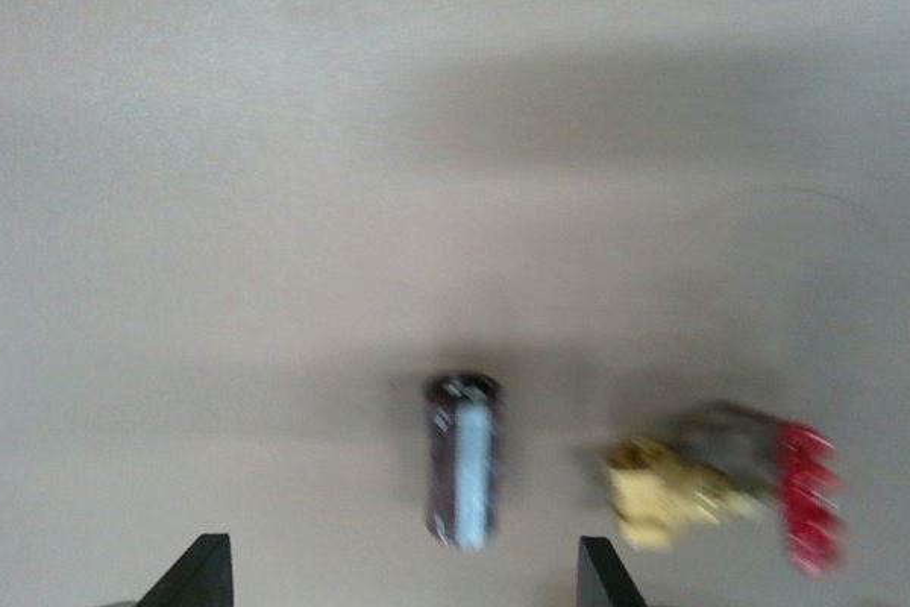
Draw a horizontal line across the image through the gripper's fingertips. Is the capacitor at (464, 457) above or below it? Above
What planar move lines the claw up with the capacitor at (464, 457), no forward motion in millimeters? Right: 19 millimetres, up: 18 millimetres
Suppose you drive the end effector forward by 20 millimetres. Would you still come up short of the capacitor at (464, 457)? Yep
